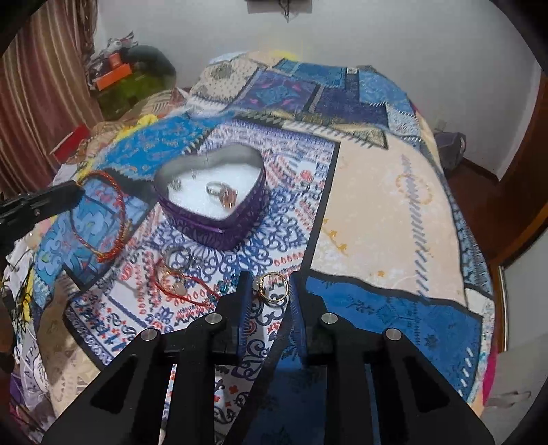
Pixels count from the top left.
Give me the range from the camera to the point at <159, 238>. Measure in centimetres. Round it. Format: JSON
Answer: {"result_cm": 17}
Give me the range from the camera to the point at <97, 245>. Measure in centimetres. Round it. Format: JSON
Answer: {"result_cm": 17}
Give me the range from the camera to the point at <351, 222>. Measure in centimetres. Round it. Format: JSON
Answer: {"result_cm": 18}
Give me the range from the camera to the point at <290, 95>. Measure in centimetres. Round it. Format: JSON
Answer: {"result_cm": 48}
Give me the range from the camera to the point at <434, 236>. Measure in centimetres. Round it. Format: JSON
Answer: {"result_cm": 17}
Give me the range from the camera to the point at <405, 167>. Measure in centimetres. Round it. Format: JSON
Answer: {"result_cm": 24}
